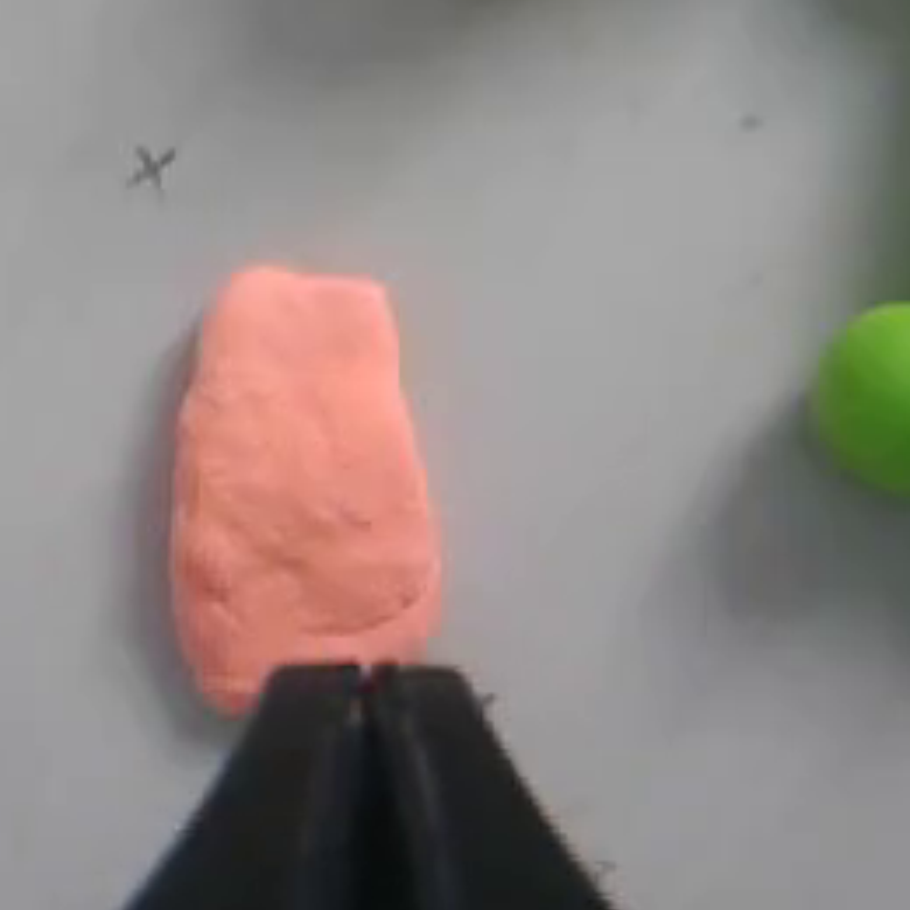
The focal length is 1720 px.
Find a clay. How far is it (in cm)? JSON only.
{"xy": [306, 537], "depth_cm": 27.2}
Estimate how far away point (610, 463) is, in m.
0.290
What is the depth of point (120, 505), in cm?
28.3
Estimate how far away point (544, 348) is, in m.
0.293
